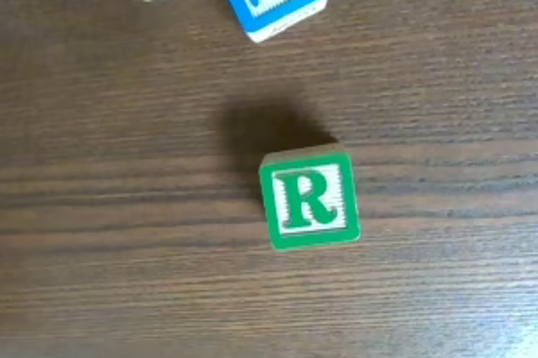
How wide does the hand have to open to take the green-framed cube at (309, 174)?
about 30mm

